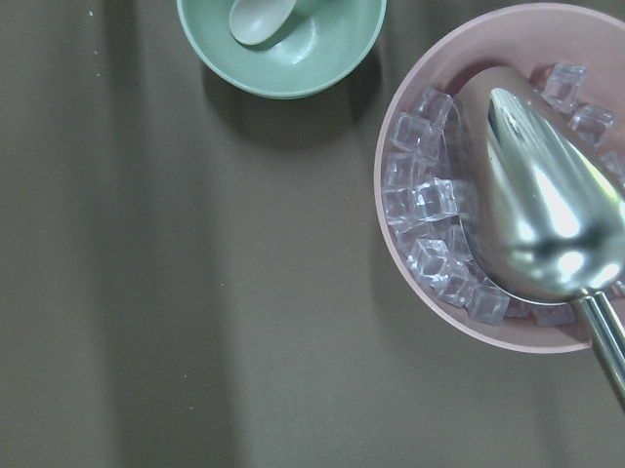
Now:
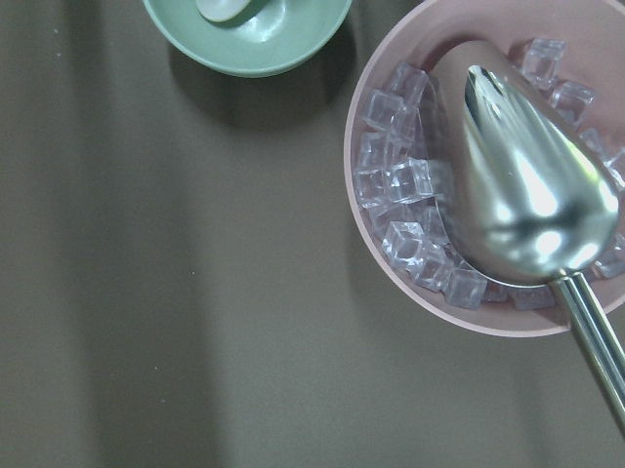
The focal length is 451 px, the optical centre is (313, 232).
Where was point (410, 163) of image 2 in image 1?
[435, 182]
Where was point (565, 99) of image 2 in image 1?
[586, 122]
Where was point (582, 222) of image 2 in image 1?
[604, 243]
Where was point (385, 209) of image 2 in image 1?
[410, 226]
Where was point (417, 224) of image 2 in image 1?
[441, 242]
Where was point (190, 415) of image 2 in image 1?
[217, 422]
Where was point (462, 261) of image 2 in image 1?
[485, 278]
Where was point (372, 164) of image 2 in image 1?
[398, 183]
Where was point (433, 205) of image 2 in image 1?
[457, 223]
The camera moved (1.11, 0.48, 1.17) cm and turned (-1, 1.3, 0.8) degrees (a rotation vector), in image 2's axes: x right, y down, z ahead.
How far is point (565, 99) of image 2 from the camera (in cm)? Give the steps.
Match in image 1: (586, 122)
Lens distortion: small
Corrected for the turn = (586, 122) rotated by (1, -1.3, -0.8) degrees = (572, 111)
Disparity in y = 111 - 99 = 12 px
Pixels from centre = 111 - 232 = -121 px
Depth = (focal length * move down - pixels from centre * move ahead) / disparity = (451 * 0.48 - (-121) * 1.17) / 12 = (216.48 - (-141.57)) / 12 = 358.05 / 12 = 29.8 cm
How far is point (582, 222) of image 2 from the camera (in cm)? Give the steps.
Match in image 1: (604, 243)
Lens distortion: small
Corrected for the turn = (604, 243) rotated by (1, -1.3, -0.8) degrees = (590, 231)
Disparity in y = 231 - 222 = 9 px, too small to triangulate
Depth by eye ~ 23.4 cm
